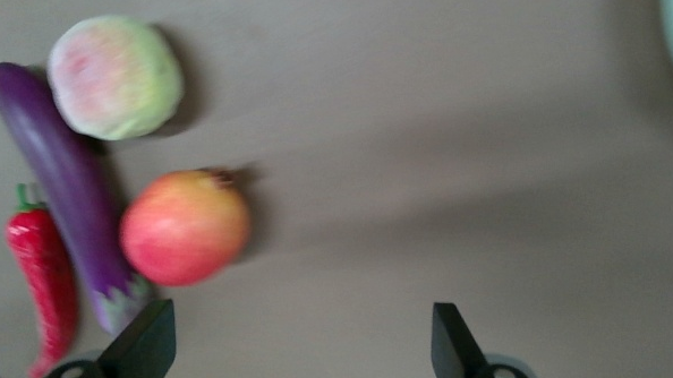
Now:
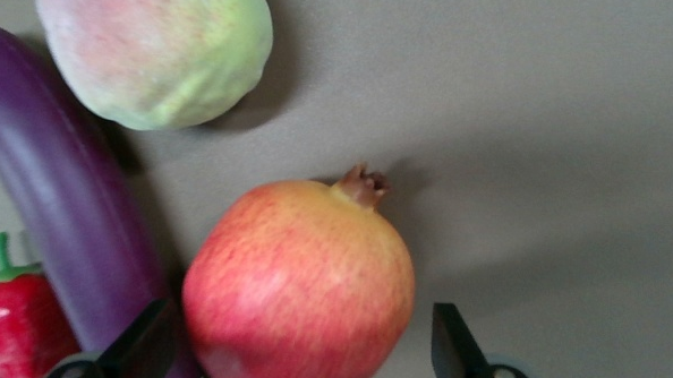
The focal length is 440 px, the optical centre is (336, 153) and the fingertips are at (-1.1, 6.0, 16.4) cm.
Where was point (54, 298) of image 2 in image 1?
[54, 223]
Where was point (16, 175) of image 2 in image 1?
[34, 156]
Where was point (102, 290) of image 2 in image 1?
[82, 221]
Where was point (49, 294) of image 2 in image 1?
[50, 221]
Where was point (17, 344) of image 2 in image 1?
[32, 247]
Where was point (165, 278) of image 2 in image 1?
[117, 216]
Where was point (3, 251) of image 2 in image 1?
[22, 194]
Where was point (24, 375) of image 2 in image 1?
[37, 264]
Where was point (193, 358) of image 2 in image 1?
[127, 259]
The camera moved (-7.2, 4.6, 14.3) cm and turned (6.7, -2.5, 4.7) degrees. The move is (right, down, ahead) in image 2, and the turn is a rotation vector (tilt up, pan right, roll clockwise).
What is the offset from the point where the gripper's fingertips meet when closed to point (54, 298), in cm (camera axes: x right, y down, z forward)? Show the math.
Match in image 1: (54, 223)
Lens distortion: small, but there's too little parallax to triangulate reliably
Depth by eye: about 18.9 cm
Right of the camera = (x - centre x) * depth / focal length = (54 - 336) * 18.9 / 440 = -12.1 cm
Down from the camera = (y - centre y) * depth / focal length = (298 - 153) * 18.9 / 440 = 6.2 cm
From the fingertips = (right, down, depth) - fingertips = (-12.1, 6.2, 18.9) - (-1.1, 6.0, 16.4) = (-11.0, 0.2, 2.5) cm
Between the fingers? no
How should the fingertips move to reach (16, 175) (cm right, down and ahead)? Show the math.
Match in image 1: (34, 156)
Lens distortion: small
With the camera's turn undone = (34, 156) rotated by (-6.7, 2.5, -4.7) degrees = (62, 231)
Disparity in y = 231 - 175 = 56 px
Pixels from centre = 231 - 153 = 78 px
Depth = (focal length * move down - pixels from centre * move ahead) / disparity = (440 * 4.6 - 78 * 14.3) / 56 = (2024 - 1115.4) / 56 = 908.6 / 56 = 16.2 cm
Right of the camera: about -12.0 cm
Down from the camera: about 0.8 cm
From the fingertips = (right, down, depth) - fingertips = (-12.0, 0.8, 16.2) - (-1.1, 6.0, 16.4) = (-10.9, -5.2, -0.2) cm
Between the fingers? no
